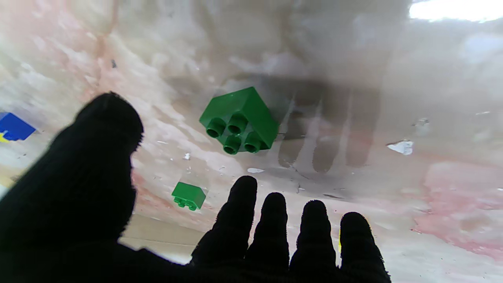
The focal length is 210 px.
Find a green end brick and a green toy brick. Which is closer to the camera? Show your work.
Green end brick: at (189, 195), depth ≈ 27.2 cm
Green toy brick: at (238, 122), depth ≈ 11.1 cm
Comparison: 11.1 < 27.2
Answer: green toy brick
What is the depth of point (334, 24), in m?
0.081
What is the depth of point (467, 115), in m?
0.095
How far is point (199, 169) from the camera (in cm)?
23.1
